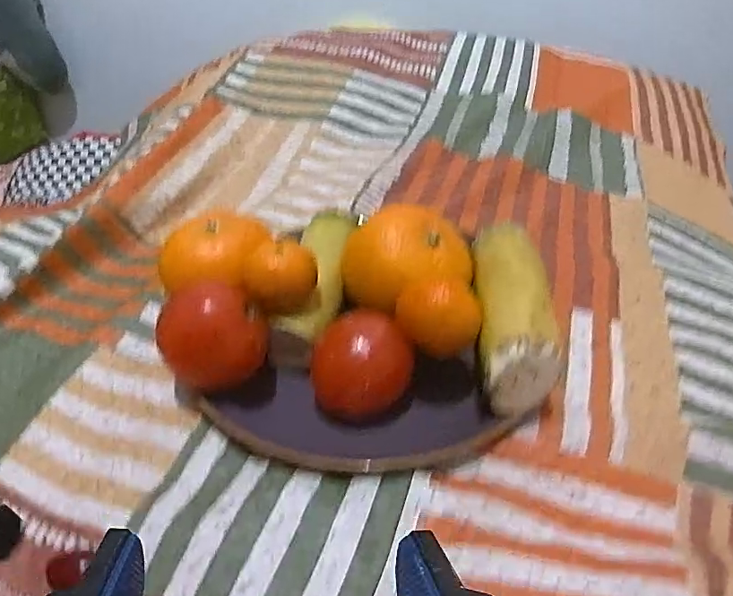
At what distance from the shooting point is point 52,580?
157 millimetres

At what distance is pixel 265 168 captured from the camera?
45.7 centimetres

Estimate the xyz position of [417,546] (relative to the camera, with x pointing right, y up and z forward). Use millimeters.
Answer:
(12, -49, 104)

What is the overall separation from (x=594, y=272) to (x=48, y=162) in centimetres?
85.6

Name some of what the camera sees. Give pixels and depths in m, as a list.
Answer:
- patchwork striped bedspread (551,515): 0.200 m
- dark round plate (272,416): 0.239 m

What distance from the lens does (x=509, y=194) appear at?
415 mm

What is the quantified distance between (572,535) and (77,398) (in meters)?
0.240

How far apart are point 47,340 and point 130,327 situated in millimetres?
58

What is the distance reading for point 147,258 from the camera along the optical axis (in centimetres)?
36.9

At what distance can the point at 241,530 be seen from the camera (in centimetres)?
18.9

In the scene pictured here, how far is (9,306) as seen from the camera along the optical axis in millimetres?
307

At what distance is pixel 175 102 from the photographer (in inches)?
22.95

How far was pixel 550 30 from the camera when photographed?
115.5cm

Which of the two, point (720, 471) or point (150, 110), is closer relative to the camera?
point (720, 471)

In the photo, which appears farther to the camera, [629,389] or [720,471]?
[629,389]

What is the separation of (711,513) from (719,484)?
1.6 cm

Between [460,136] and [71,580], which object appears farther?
[460,136]

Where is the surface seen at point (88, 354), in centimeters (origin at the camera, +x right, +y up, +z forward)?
(-15.1, -2.7, 27.5)
